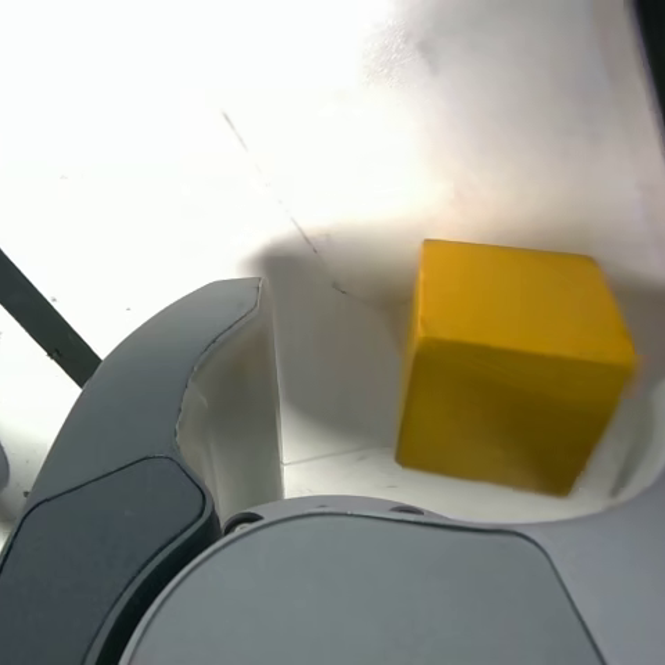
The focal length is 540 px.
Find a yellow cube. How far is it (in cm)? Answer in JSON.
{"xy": [513, 360], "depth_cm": 10.1}
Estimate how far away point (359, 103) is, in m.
0.119
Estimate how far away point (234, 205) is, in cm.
14.3
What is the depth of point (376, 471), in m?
0.192
